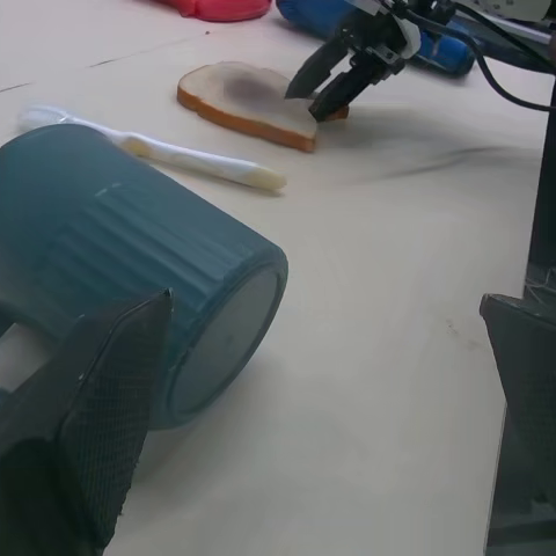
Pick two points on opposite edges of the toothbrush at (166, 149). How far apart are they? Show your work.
Physical size ≈ 18.5 cm
Edges: (21, 114), (285, 179)
Apparent size = √((285 − 21)² + (179 − 114)²) = 272 px
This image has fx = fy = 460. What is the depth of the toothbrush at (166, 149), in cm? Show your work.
Distance = focal length × physical size ÷ apparent size = 460 × 18.5 ÷ 272 = 31.3 cm
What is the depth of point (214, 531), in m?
0.15
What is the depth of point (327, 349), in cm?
21.4
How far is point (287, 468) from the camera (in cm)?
16.9
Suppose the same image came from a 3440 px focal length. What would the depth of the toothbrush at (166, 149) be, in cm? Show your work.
Distance = focal length × physical size ÷ apparent size = 3440 × 18.5 ÷ 272 = 234.0 cm
